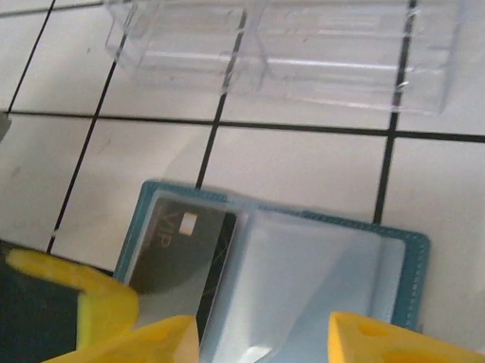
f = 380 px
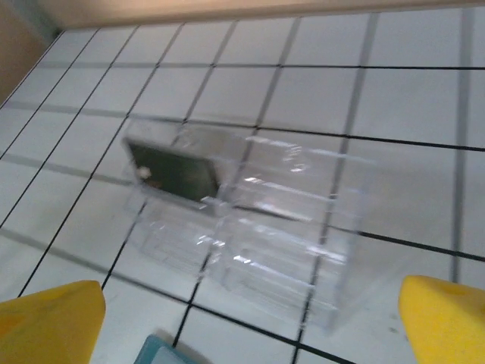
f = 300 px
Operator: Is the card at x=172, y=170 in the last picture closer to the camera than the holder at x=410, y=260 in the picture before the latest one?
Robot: No
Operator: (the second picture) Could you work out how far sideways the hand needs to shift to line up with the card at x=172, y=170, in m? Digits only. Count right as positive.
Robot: -0.060
